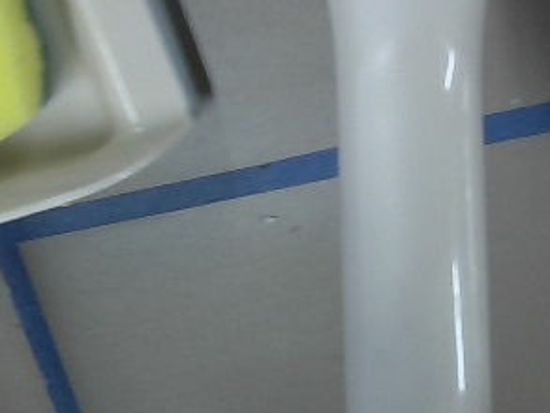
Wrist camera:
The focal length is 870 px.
Is the point at 162,40 less than 20 centimetres out from the lens? Return a boolean. False
Give an estimate of the distance between the point at 40,183 and the point at 353,96. Use cm. Round it. Tell me briefly. About 19 centimetres.
Which is nearer in depth, the point at 353,96 or the point at 305,98? Tell me briefly. The point at 353,96 is nearer.
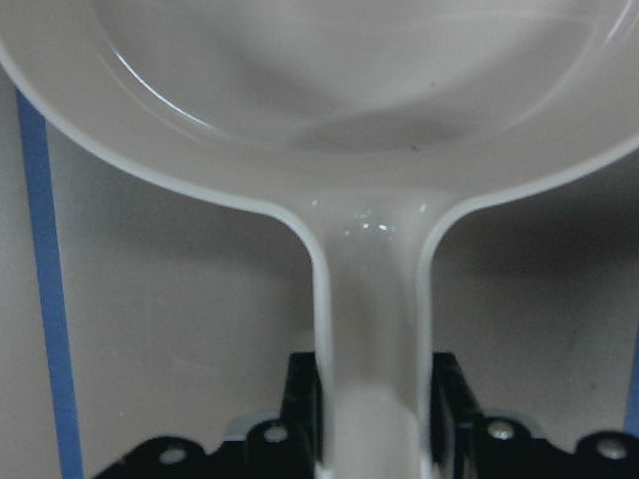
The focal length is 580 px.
Is the point at 81,95 less than 10 centimetres out from the lens? Return a boolean. False
Give an estimate of the distance between the point at 62,398 and the point at 161,214. Use cm. Round it. Tell me briefly. About 9 centimetres.
Which is nearer in depth, the point at 146,424 or the point at 413,224? Tell me briefly. The point at 413,224 is nearer.
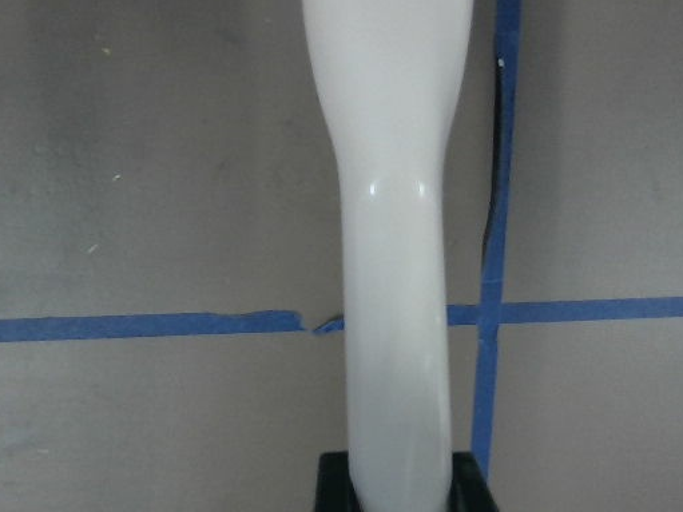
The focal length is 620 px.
Is the point at 288,239 less than 20 centimetres out from the lens? Return a boolean. False
Give an estimate of the distance between the point at 189,473 and the point at 362,429. Use cm. Round it. Tell me briefly. About 17 centimetres.
Which is nearer in depth, the point at 189,473 or the point at 362,429? Tell me briefly. The point at 362,429 is nearer.
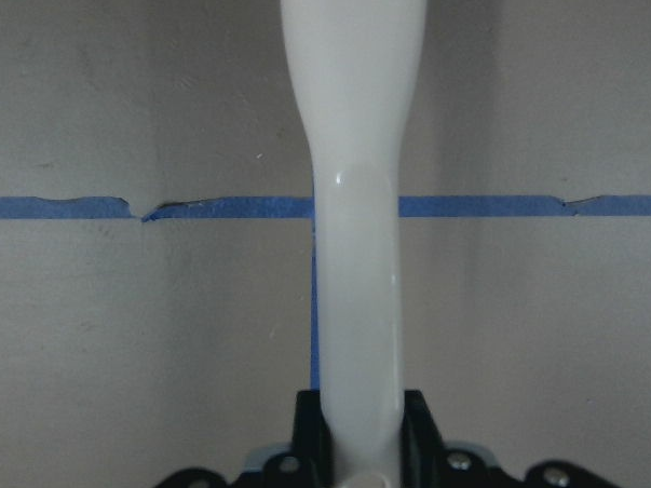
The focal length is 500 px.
Is the point at 257,195 less than 10 centimetres out from the lens? Return a boolean. False
Give an estimate of the distance between the point at 635,1 and the point at 219,168. Use cm. Round it. Tell me briefly. About 18 centimetres.
Which is nearer in depth, the point at 397,368 or the point at 102,306? Tell me briefly. The point at 397,368 is nearer.
